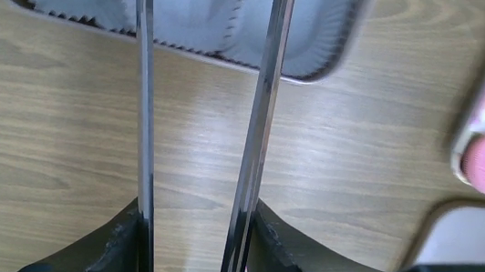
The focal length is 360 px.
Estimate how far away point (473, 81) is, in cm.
24.8
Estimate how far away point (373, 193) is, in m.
0.285
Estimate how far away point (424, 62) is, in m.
0.242
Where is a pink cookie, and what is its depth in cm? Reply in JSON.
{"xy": [476, 156], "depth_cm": 25.3}
